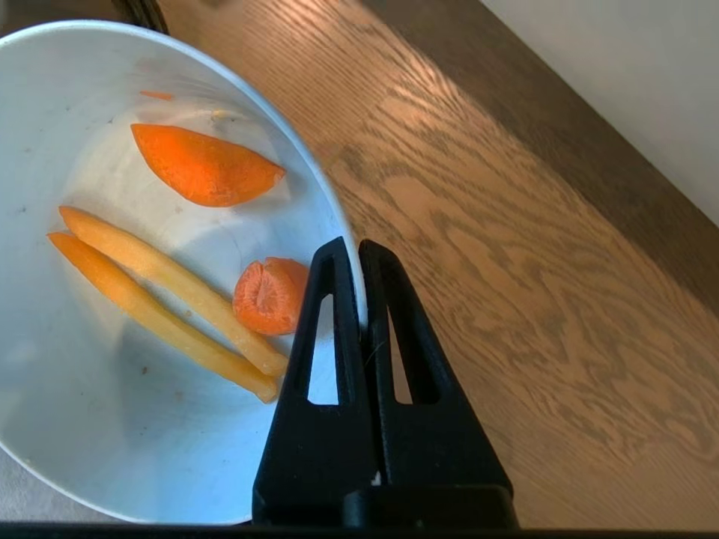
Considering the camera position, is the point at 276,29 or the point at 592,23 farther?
the point at 276,29

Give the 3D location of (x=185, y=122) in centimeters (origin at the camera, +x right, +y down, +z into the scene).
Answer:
(-5.1, -4.3, 13.5)

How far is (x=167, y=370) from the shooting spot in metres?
0.156

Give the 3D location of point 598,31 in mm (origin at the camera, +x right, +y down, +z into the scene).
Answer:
(132, -132, 278)

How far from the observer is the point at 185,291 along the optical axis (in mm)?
148

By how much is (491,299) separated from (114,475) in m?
0.540

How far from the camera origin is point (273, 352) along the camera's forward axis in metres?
0.148

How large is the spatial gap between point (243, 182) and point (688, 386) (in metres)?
0.754

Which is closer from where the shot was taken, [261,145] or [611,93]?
[261,145]

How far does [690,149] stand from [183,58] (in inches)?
14.19

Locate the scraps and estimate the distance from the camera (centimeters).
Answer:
(169, 271), 14.7 centimeters

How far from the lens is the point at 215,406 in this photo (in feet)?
0.488

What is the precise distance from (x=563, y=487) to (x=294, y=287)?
759 millimetres

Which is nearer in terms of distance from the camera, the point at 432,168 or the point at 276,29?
the point at 276,29

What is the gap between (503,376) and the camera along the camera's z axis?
659 mm

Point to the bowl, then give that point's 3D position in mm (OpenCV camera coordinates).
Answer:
(23, 314), at (-102, 14, 136)

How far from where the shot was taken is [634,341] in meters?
0.654

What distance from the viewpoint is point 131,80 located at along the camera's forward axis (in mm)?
119

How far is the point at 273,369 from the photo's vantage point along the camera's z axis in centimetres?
14.6
